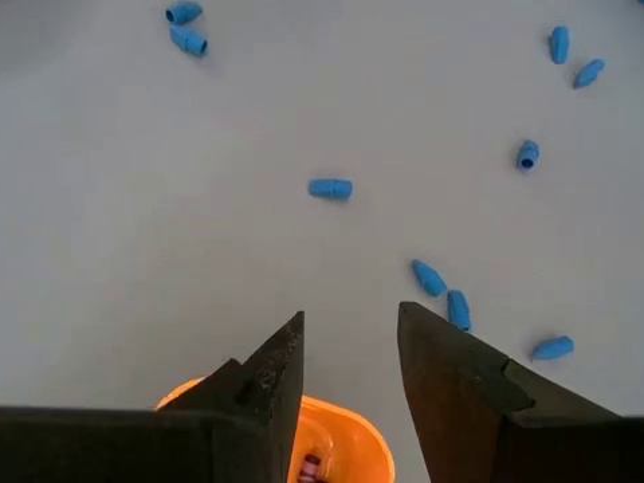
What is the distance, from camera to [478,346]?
81 millimetres

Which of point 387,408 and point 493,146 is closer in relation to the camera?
point 387,408

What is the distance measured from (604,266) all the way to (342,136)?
19.3 cm

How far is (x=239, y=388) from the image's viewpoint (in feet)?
0.202

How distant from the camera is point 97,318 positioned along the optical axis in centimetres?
22.7

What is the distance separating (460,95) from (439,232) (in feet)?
0.330

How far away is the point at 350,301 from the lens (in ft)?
0.840

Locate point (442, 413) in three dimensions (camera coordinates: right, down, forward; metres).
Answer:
(0.021, 0.031, 0.077)

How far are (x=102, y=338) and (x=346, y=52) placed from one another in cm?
23.4

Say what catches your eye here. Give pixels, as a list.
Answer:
- orange tray (345, 428)
- pinkish crayon (307, 466)

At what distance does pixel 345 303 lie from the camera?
10.04 inches

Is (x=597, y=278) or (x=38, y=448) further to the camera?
(x=597, y=278)

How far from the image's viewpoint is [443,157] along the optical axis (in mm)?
290

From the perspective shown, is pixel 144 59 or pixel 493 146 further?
pixel 493 146

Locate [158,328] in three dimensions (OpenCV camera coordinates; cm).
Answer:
(-8.9, 4.7, 23.2)

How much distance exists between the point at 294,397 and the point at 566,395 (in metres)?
0.046

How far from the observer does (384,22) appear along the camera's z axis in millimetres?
306

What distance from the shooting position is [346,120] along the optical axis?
28.3 centimetres
